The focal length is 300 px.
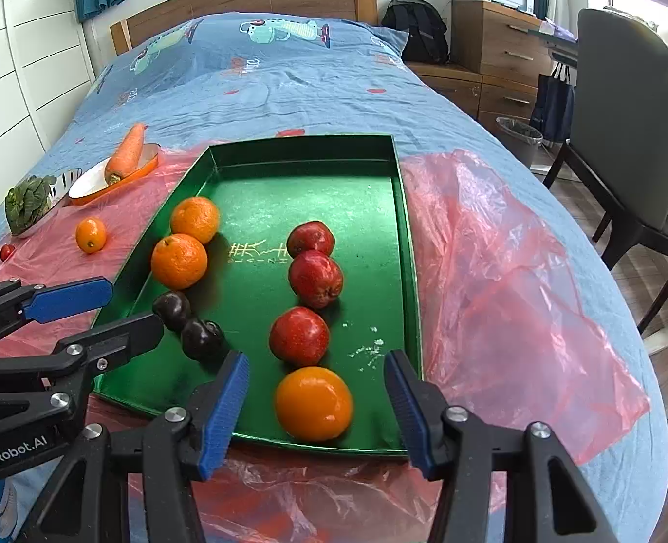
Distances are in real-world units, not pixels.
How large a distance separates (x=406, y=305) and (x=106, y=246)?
0.989 feet

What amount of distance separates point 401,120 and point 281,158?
8.10 inches

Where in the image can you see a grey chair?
[626,112]

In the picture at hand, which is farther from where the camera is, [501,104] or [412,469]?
[501,104]

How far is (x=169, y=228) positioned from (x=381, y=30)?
4.776 ft

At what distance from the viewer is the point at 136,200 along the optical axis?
0.969 feet

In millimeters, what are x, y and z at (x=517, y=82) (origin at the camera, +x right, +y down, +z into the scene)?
(977, -987, 1116)

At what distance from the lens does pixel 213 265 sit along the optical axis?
0.746 ft

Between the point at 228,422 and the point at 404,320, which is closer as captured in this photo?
the point at 228,422

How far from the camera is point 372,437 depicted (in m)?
0.140

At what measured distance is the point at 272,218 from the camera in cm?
26.1

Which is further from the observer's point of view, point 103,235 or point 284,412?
point 103,235

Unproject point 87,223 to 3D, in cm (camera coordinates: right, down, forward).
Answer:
(-26.5, -5.4, 24.1)

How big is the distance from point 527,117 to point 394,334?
1.726 metres

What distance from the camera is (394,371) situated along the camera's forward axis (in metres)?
0.101

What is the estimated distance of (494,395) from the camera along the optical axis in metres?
0.133

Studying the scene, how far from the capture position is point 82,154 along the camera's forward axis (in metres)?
0.501

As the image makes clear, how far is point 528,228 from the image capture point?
0.159 meters
